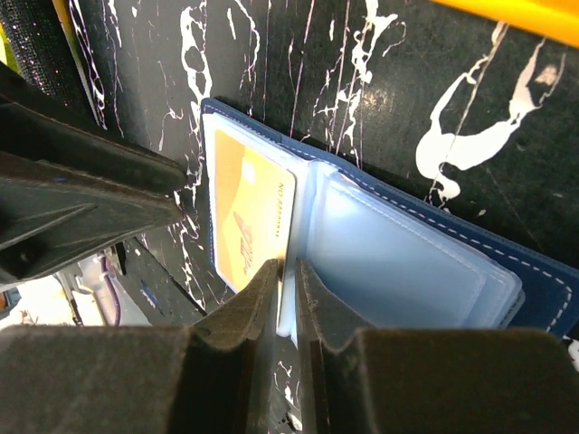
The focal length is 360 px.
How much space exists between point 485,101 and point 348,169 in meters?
0.044

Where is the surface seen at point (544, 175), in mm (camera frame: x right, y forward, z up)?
(58, 80, 10)

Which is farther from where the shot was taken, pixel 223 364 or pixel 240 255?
pixel 240 255

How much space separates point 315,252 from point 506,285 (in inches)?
2.58

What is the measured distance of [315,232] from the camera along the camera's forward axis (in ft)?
0.425

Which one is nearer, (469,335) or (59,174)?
(469,335)

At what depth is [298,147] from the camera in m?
0.129

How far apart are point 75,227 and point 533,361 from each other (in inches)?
6.99

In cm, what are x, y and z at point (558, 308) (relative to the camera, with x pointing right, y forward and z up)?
(6.3, 8.2, -2.1)

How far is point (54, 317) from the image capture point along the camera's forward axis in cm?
103.7

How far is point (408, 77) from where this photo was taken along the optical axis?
9.5 cm

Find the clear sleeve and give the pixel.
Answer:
[398,262]

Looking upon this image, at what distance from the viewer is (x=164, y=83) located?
19.7 cm

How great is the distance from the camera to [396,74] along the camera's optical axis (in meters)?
0.097

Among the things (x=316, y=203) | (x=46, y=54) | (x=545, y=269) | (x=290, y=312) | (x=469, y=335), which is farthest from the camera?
(x=46, y=54)

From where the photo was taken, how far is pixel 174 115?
0.201m

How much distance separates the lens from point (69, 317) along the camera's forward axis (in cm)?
102.2

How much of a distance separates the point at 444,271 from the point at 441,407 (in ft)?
0.225
